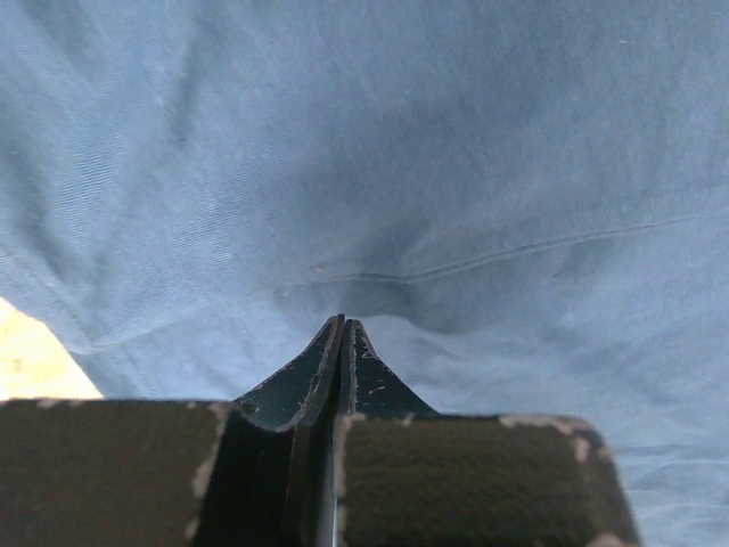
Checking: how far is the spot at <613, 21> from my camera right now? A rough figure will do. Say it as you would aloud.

Ten centimetres

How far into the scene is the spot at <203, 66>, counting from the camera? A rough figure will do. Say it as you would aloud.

Ten centimetres

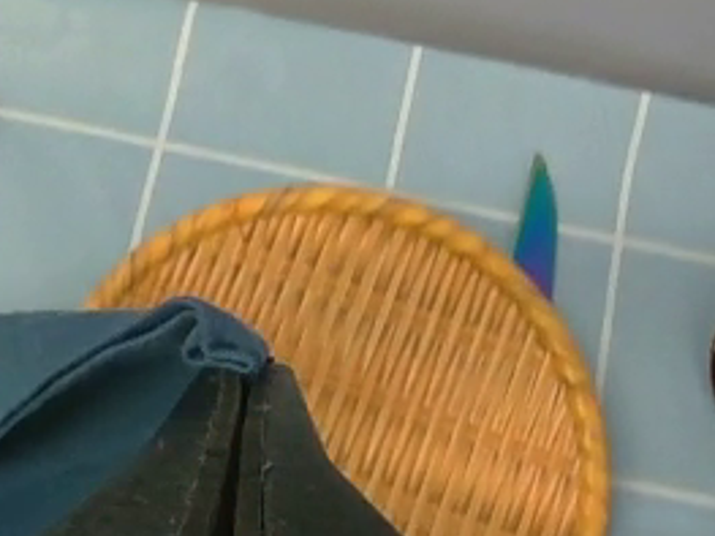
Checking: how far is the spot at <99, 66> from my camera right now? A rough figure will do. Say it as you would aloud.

Thirty-eight centimetres

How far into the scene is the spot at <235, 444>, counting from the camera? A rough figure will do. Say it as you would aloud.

Eleven centimetres

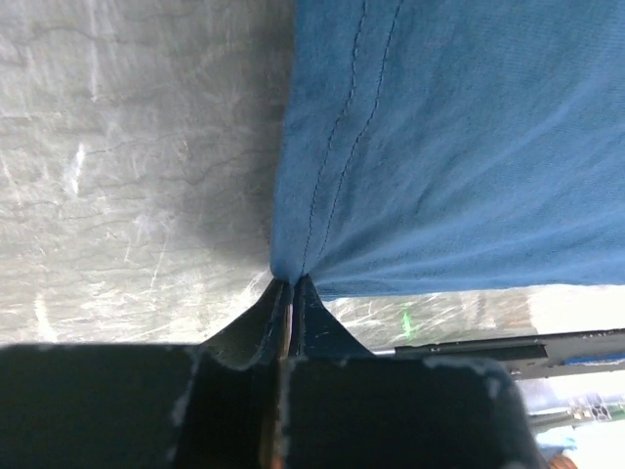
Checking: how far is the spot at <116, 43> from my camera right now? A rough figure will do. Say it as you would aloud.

Seven centimetres

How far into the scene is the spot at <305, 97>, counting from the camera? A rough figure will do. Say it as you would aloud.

Eight centimetres

